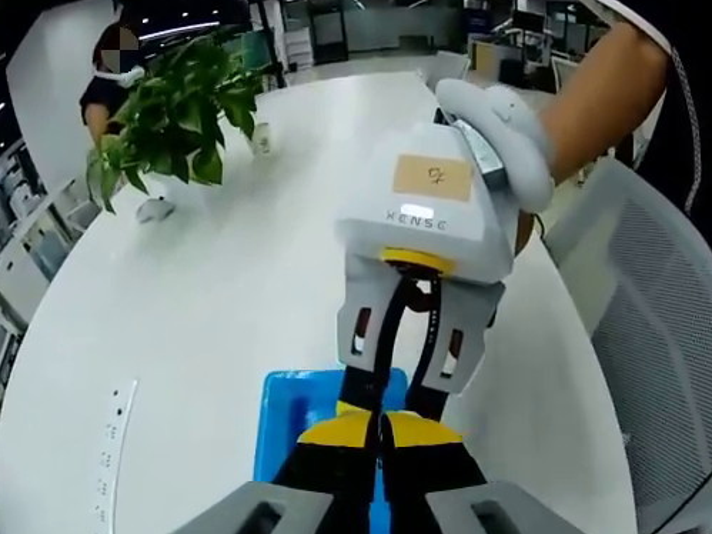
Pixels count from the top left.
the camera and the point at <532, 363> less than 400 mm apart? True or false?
True
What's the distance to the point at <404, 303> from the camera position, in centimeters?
16.1 cm
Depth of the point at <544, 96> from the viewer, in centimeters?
327.4 cm
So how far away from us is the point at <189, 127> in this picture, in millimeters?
373 mm
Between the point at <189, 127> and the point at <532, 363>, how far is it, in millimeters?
549 mm
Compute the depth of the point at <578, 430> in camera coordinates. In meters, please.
0.198 m
